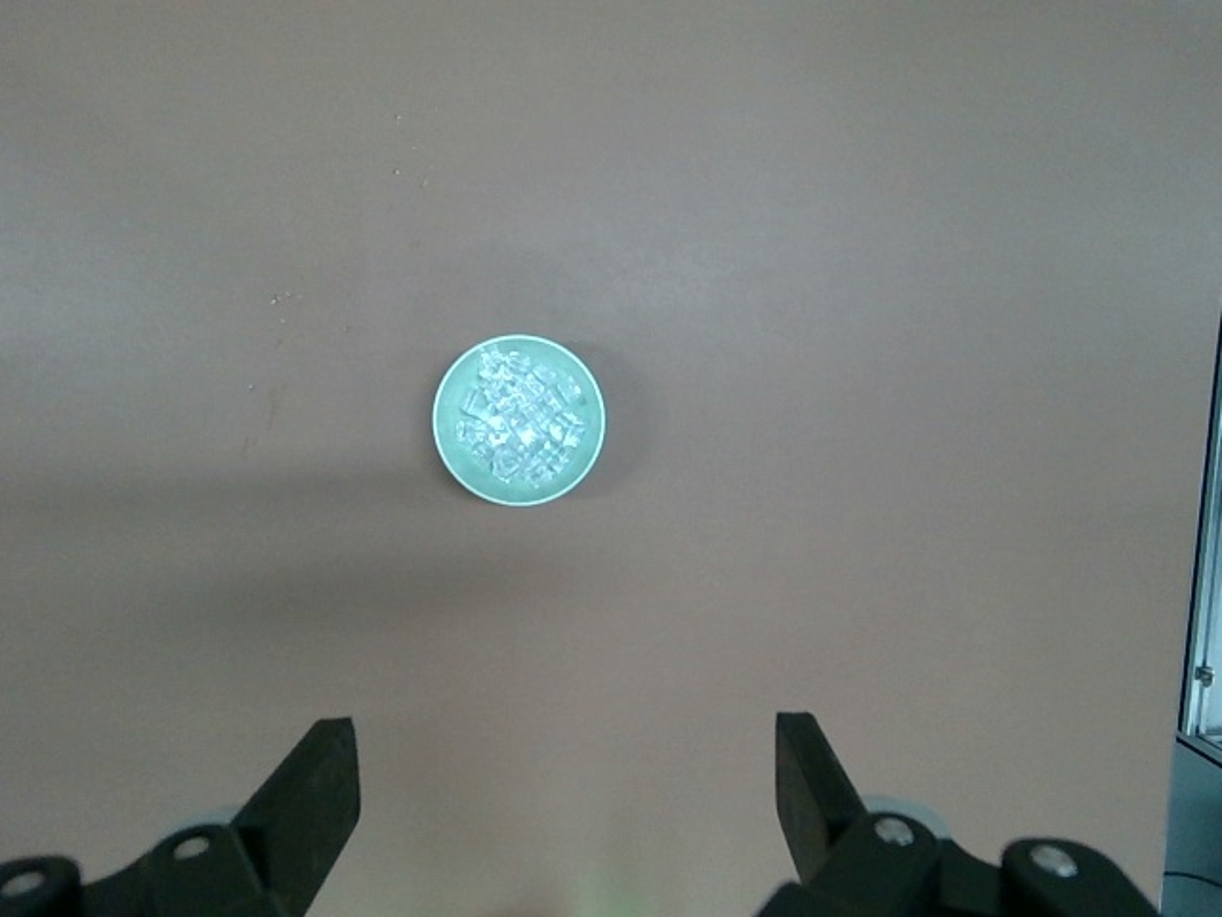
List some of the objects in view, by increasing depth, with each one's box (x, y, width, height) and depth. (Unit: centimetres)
1. clear ice cube: [479, 348, 27, 32]; 59.7 cm
2. clear ice cube: [462, 388, 29, 30]; 60.4 cm
3. clear ice cube: [456, 418, 31, 27]; 60.8 cm
4. mint green bowl: [433, 334, 172, 172]; 61.3 cm
5. clear ice cube: [491, 445, 32, 38]; 61.3 cm
6. clear ice cube: [525, 462, 29, 27]; 61.3 cm

